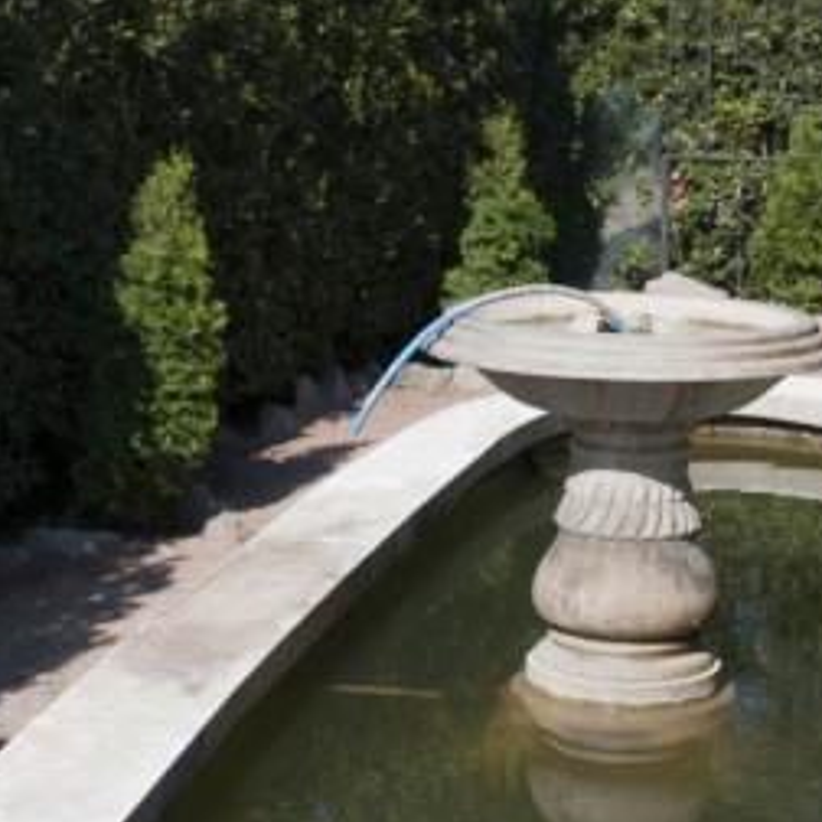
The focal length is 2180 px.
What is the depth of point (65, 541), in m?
8.312
